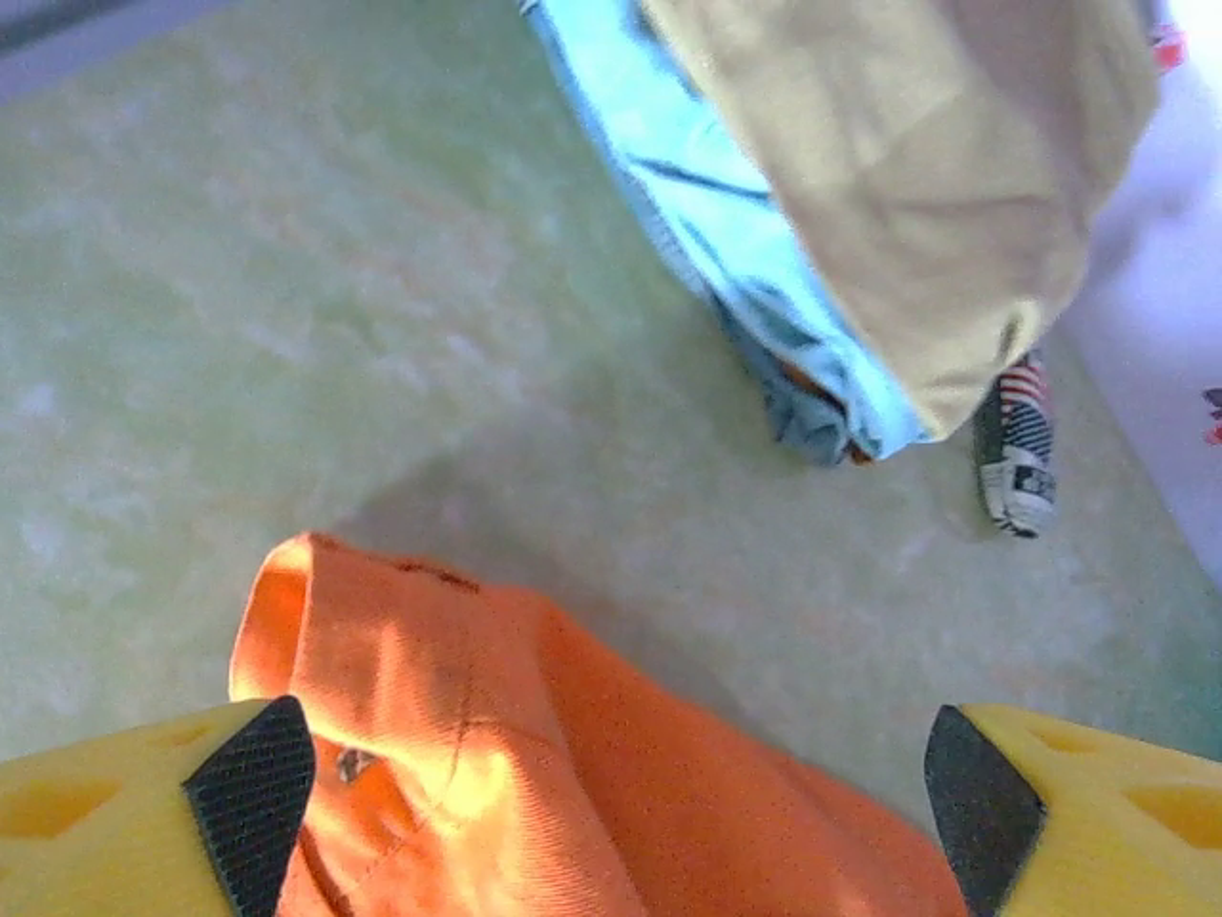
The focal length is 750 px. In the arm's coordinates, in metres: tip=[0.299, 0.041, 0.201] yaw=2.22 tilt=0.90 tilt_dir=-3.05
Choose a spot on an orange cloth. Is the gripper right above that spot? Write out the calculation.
Orange cloth: at (537, 784)
Spot straight below the gripper: (384, 656)
Error right in the picture ≈ 0.041 m
Error up in the picture ≈ -0.032 m
Picture right, in the arm's axes = (cos(yaw), sin(yaw)) = (cos(2.22), sin(2.22)) = (-0.605, 0.797)
Picture up, in the arm's axes = (-sin(yaw), cos(yaw)) = (-0.797, -0.605)
Move = error right · picture right + error up · picture up = 0.041 · (-0.605, 0.797) + (-0.032) · (-0.797, -0.605) = (0.001, 0.052) m
Goal = tip + move = (0.299, 0.041) + (0.001, 0.052) = (0.300, 0.093) m
Length of the move = √(0.001² + 0.052²) = 0.052 m
Lined up (within 0.02 m)? 0.052 ≥ 0.02, so no
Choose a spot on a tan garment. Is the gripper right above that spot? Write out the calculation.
Tan garment: at (940, 144)
Spot straight below the gripper: (384, 656)
Error right in the picture ≈ 0.175 m
Error up in the picture ≈ 0.181 m
Picture right, in the arm's axes = (cos(yaw), sin(yaw)) = (cos(2.22), sin(2.22)) = (-0.605, 0.797)
Picture up, in the arm's axes = (-sin(yaw), cos(yaw)) = (-0.797, -0.605)
Move = error right · picture right + error up · picture up = 0.175 · (-0.605, 0.797) + 0.181 · (-0.797, -0.605) = (-0.250, 0.030) m
Goal = tip + move = (0.299, 0.041) + (-0.250, 0.030) = (0.049, 0.071) m
Length of the move = √((-0.250)² + 0.030²) = 0.252 m
Lined up (within 0.02 m)? 0.252 ≥ 0.02, so no
